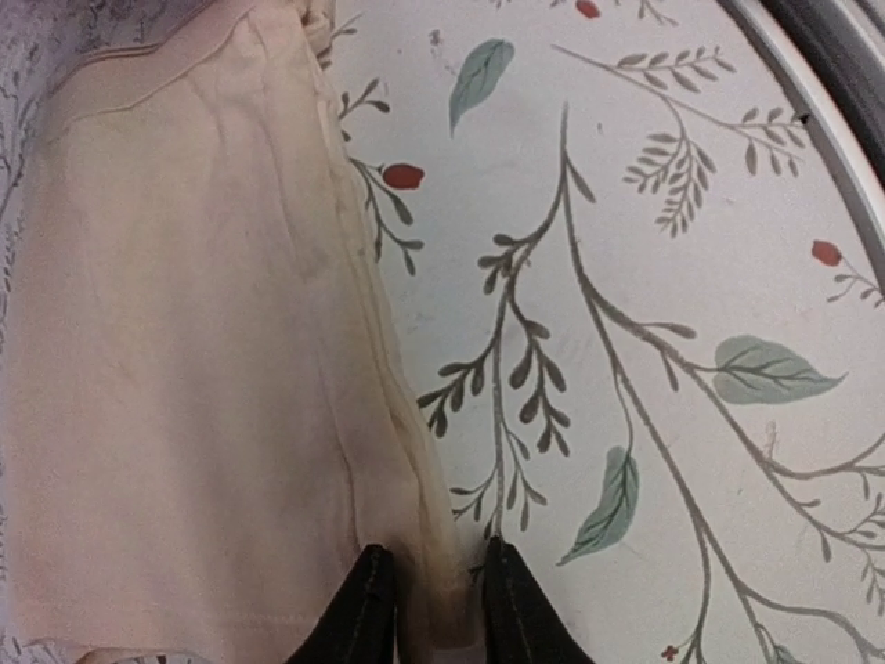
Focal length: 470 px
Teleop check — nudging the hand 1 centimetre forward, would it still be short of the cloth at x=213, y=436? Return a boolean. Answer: true
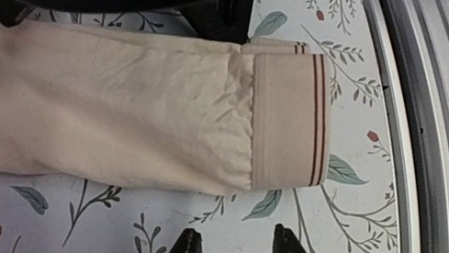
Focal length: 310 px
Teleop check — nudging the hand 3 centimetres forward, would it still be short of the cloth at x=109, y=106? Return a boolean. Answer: true
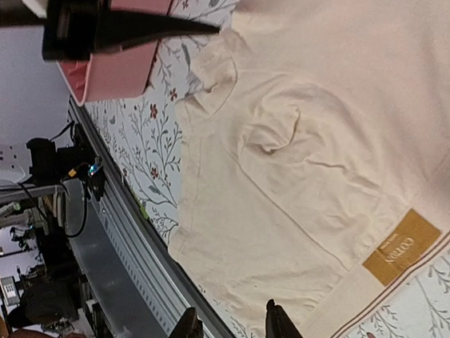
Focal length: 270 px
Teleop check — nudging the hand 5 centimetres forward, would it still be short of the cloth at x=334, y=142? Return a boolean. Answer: true
